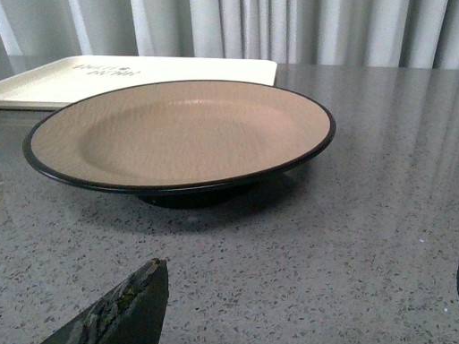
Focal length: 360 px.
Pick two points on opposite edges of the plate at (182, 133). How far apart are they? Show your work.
Actual size ≈ 19.6 cm
Opposite edges: (23, 153), (333, 136)
Apparent size = √((333 - 23)² + (153 - 136)²) = 310 px
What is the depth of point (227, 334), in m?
0.165
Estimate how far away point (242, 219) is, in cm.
24.3
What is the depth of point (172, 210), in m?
0.252
